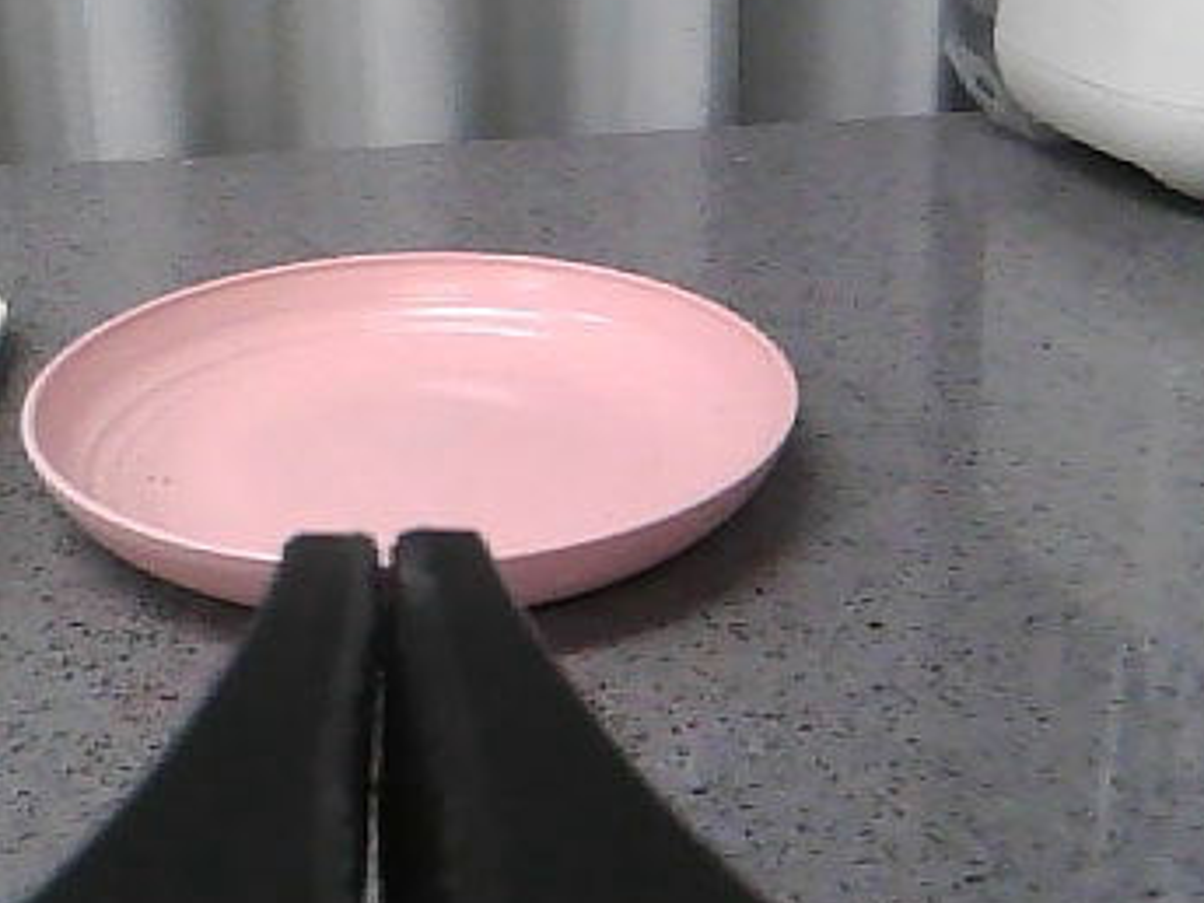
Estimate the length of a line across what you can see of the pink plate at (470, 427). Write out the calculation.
Real size ≈ 19.0 cm
Edges: (22, 427), (789, 427)
Size in the image = 789 - 22 = 767 px
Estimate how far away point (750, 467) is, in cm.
39.9
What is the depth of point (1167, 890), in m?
0.302
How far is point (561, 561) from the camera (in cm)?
36.9
